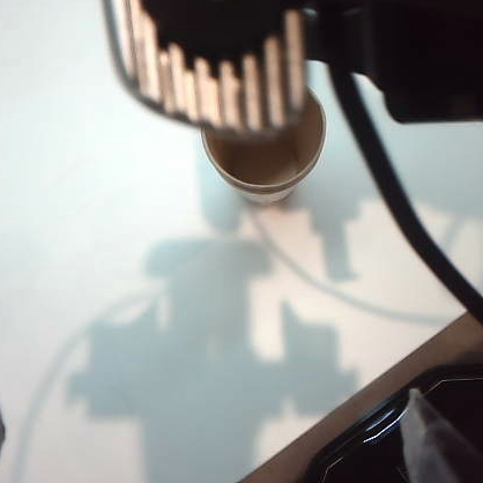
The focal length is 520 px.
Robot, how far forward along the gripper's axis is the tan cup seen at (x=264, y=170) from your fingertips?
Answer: Estimated 30.5 cm.
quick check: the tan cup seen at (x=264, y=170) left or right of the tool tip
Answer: My answer: right.
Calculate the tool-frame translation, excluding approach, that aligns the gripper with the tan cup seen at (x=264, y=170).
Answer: Go 1.5 cm to the right and 9.3 cm down.
